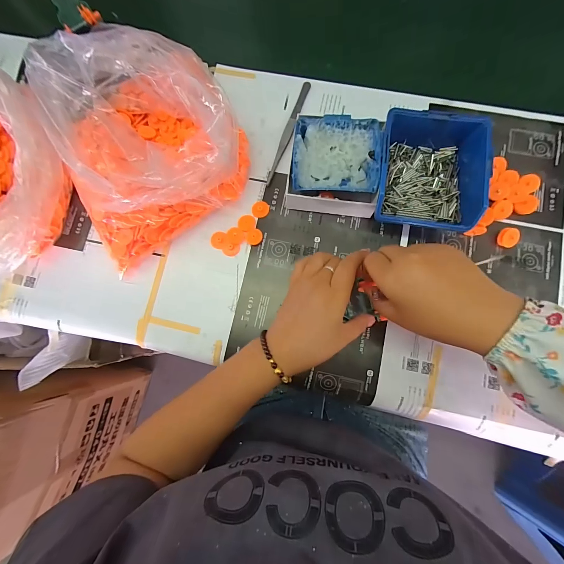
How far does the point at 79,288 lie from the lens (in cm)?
37.0

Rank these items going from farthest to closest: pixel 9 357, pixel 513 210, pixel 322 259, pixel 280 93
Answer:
pixel 9 357 > pixel 280 93 > pixel 513 210 > pixel 322 259

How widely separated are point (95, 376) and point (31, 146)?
2.065ft

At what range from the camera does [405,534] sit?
0.166 metres

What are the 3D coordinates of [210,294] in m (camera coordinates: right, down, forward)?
(-0.090, 0.015, 0.353)

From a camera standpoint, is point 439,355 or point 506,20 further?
point 506,20

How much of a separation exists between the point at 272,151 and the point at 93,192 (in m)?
0.219

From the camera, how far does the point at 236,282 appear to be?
350mm

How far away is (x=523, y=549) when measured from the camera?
2.701 feet

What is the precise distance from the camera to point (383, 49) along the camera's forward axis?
71.7 centimetres

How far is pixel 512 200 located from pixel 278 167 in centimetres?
29.0

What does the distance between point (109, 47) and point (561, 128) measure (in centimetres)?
55.7

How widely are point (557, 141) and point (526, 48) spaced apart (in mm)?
557

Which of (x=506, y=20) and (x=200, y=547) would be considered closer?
(x=200, y=547)

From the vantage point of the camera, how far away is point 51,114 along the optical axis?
12.23 inches

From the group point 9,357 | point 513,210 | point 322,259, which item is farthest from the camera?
point 9,357

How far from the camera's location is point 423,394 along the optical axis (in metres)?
0.319

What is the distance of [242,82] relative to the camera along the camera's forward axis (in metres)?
0.386

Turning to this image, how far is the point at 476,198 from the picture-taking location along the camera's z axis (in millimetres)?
304

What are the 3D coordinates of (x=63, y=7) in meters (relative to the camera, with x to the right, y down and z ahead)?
(-0.326, -0.409, 0.416)

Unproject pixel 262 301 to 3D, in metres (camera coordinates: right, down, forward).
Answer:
(-0.024, 0.024, 0.345)

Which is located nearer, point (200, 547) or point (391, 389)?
point (200, 547)

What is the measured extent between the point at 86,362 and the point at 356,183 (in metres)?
0.566
